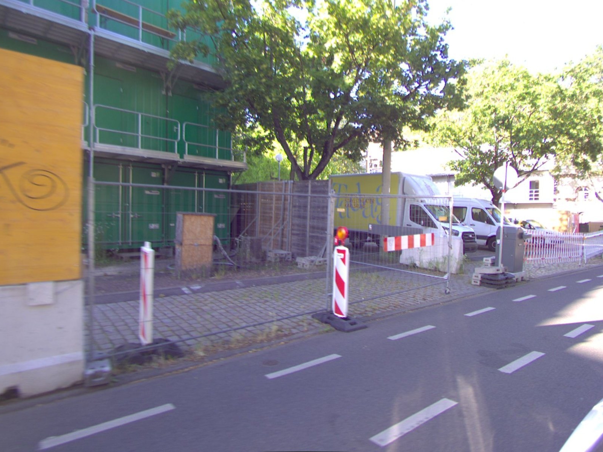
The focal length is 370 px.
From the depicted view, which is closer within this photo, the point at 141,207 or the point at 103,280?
the point at 103,280

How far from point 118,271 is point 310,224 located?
5.39 meters

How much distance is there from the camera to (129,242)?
1136cm

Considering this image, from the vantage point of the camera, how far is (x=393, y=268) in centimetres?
1140

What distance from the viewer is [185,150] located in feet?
41.2

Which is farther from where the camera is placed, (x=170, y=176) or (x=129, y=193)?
(x=170, y=176)

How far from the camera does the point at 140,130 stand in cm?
1155

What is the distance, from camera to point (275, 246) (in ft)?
42.8

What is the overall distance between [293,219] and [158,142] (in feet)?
16.0

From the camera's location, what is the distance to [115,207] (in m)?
11.2

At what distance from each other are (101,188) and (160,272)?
369 centimetres

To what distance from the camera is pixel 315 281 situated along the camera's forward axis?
8.60m

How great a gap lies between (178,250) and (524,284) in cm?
847

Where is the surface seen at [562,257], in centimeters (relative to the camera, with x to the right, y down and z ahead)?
(879, 103, 1254)

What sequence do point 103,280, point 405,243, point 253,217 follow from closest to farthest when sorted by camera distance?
point 405,243 < point 103,280 < point 253,217

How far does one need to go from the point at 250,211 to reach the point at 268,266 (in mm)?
4405

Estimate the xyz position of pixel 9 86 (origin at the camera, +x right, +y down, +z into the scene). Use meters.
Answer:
(-2.60, -1.20, 3.35)

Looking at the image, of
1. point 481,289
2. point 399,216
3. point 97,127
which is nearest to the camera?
point 481,289

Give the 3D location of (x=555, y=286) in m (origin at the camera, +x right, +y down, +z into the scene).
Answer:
(6.19, 1.41, 9.06)

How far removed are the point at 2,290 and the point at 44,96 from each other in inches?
68.9

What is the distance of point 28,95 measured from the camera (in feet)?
11.3

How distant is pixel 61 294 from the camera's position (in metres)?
6.75

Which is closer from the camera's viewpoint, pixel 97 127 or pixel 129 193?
pixel 97 127
